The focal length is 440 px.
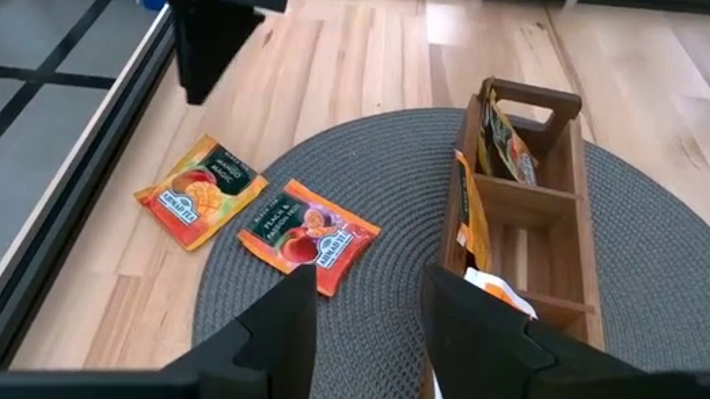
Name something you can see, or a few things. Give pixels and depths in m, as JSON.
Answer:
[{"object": "mat", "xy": [361, 308], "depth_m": 0.270}, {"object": "wooden tray", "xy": [524, 220], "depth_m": 0.304}]

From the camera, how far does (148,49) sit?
386 millimetres

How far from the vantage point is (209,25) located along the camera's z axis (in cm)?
26.6

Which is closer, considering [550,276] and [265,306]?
[265,306]

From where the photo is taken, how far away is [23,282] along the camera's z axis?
241 millimetres

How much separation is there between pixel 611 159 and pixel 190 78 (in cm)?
33.4

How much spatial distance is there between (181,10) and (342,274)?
0.186 m

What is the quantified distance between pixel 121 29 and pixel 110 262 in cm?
195.6

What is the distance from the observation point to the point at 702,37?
0.510 meters

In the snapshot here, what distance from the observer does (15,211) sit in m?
1.244

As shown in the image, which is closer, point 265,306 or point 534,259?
point 265,306

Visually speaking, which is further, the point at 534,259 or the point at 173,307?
the point at 534,259

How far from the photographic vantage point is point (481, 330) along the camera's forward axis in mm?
72

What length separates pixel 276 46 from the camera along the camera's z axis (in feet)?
1.431

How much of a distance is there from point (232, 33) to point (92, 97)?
5.261 ft

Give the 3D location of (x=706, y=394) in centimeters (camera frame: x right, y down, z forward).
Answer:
(2.8, 1.5, 3.6)

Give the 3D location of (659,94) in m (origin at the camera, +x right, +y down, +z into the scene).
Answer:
(0.292, -0.101, 0.439)

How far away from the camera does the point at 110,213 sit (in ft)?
0.978
